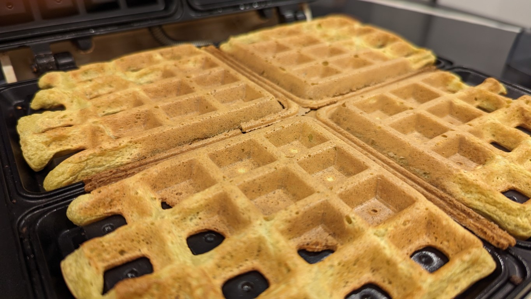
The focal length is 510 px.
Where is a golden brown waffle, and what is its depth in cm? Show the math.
Pixel: (140, 111)
Edges: (19, 132), (291, 102)
Size in the image = √((291 - 19)² + (132 - 102)²) = 274 px
Physical size ≈ 11.5 cm
Depth = focal length × physical size / size in the image = 510 × 11.5 / 274 = 21.4 cm
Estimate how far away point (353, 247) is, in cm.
15.5
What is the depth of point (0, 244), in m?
0.169
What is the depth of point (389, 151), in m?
0.201
